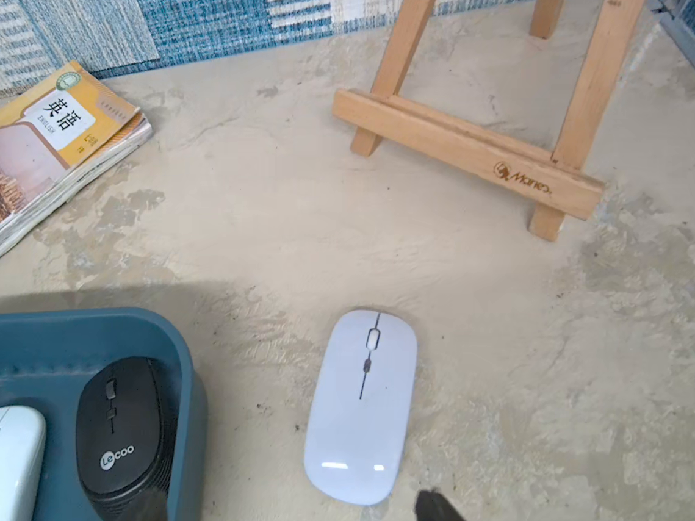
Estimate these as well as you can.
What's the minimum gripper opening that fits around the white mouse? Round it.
6 cm.
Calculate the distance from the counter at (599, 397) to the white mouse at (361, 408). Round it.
15 cm.
